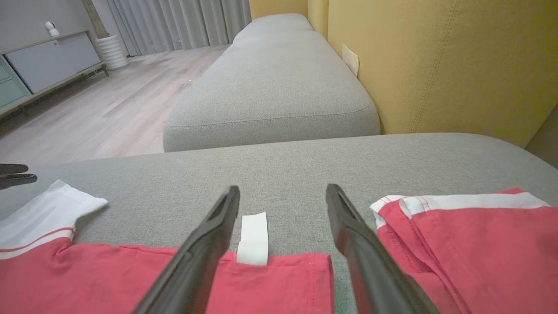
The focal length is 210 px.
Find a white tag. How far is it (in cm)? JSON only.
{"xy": [253, 237], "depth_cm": 20.2}
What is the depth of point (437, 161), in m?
0.280
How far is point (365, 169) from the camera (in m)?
0.274
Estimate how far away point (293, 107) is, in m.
0.508
